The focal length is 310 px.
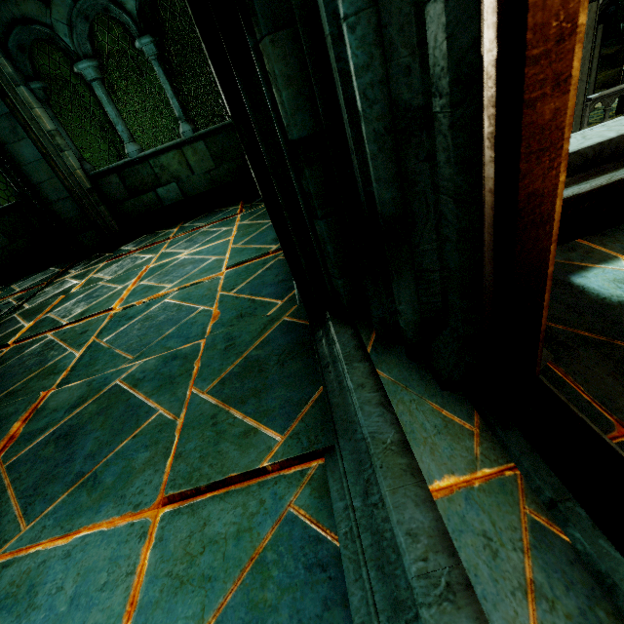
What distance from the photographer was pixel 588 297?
1159mm

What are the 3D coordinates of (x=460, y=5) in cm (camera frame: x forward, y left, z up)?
(56, -27, 55)

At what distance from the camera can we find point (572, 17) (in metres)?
0.45

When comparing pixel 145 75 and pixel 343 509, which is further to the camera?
pixel 145 75

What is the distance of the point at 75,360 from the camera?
7.94ft

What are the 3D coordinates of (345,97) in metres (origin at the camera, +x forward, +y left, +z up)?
(0.80, -0.09, 0.55)

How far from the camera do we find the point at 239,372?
64.3 inches

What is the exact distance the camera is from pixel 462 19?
1.86 ft

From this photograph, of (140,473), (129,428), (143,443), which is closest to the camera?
(140,473)

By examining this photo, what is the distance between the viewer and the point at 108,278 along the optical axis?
4.11 meters

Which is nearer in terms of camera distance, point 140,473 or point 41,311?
point 140,473

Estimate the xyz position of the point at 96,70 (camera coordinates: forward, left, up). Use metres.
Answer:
(4.52, 3.13, 3.50)

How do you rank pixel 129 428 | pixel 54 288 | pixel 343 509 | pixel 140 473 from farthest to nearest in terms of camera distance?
pixel 54 288 > pixel 129 428 > pixel 140 473 > pixel 343 509

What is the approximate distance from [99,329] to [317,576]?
2769 millimetres

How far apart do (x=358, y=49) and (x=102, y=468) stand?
1818 mm

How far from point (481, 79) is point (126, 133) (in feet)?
19.5

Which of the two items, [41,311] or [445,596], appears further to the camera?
[41,311]

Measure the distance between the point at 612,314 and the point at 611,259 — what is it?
1.23 ft

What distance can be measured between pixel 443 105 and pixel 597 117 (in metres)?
22.5

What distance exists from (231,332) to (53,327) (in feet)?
7.76

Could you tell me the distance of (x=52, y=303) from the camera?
12.5 feet

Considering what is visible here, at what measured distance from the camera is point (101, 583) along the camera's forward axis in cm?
102

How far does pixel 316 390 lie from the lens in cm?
137
